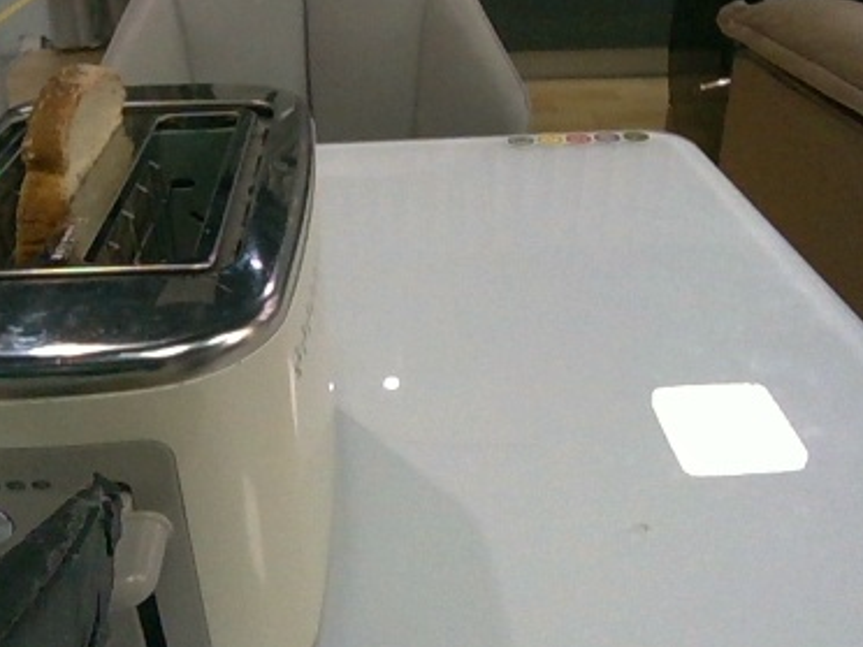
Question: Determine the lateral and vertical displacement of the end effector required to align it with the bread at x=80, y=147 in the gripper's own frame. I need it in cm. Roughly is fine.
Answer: Left by 12 cm / down by 6 cm

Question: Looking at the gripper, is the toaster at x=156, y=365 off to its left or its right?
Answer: Left

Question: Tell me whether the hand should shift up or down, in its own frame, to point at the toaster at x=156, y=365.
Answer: Down

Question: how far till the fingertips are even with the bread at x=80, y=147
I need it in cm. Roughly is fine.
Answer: About 25 cm

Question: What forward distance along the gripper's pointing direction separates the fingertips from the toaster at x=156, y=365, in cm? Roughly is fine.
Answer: About 14 cm

